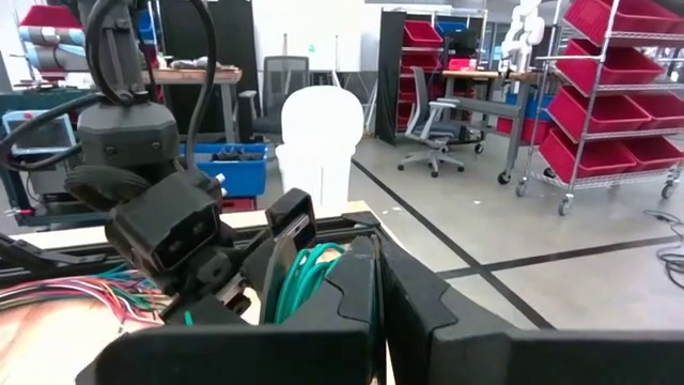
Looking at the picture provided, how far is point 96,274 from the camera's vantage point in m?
0.496

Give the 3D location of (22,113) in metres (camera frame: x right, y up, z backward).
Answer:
(-1.665, 0.418, -1.775)

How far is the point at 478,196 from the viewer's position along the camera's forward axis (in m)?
2.907

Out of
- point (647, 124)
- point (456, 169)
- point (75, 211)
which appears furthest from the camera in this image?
point (456, 169)

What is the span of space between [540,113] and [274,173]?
7.719 ft

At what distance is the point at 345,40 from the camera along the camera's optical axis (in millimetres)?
4620

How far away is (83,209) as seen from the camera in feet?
7.288

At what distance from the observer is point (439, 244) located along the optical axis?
2.157 meters

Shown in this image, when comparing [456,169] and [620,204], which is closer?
[620,204]

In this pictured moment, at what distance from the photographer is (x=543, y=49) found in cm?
284.7

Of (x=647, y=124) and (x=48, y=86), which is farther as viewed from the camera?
(x=647, y=124)

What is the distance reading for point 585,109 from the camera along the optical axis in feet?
7.868

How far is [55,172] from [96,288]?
7.027ft

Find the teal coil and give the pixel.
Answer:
[305,272]

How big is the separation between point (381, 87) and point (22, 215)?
12.795ft

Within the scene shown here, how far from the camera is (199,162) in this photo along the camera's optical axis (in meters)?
1.906

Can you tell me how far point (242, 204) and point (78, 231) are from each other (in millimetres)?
1408

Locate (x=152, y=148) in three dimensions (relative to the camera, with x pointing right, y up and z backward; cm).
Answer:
(-13.3, 3.2, -24.0)
